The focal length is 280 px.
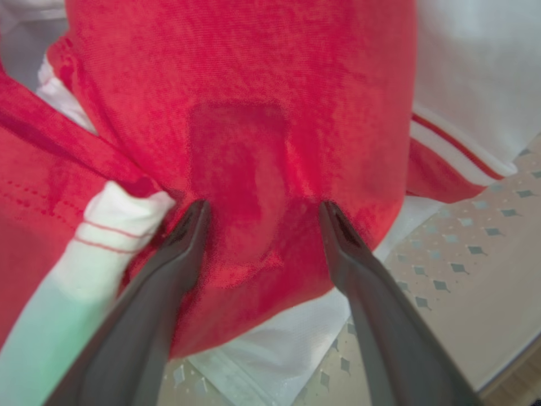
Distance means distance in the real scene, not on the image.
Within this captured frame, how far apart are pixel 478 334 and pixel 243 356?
11.3 cm

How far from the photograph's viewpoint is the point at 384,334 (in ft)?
0.210

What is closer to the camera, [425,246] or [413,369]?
[413,369]

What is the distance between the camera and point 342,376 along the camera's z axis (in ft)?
0.479

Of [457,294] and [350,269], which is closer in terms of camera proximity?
[350,269]

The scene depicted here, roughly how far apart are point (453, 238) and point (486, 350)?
0.064 meters

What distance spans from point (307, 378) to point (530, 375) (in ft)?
0.348

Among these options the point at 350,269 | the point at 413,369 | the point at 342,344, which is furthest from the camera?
the point at 342,344

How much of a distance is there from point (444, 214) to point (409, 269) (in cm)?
4.1

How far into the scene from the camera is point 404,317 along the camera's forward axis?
0.065m

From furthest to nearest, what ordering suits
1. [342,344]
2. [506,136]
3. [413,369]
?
[342,344], [506,136], [413,369]

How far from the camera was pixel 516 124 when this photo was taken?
0.106 metres

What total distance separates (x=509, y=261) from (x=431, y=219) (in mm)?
55

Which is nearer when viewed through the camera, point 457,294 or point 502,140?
point 502,140

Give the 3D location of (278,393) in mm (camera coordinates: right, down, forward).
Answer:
(5, 111, 161)

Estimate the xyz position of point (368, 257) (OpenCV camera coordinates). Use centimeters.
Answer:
(2.8, 1.6, 8.1)

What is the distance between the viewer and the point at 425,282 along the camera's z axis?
5.99 inches

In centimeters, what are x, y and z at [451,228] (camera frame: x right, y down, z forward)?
(10.5, 1.4, 16.2)

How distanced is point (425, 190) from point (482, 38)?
0.082 meters

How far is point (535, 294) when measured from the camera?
110 millimetres

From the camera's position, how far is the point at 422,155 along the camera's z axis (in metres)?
0.135

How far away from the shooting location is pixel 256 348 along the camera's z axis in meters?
0.157

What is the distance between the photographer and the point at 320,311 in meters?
0.165
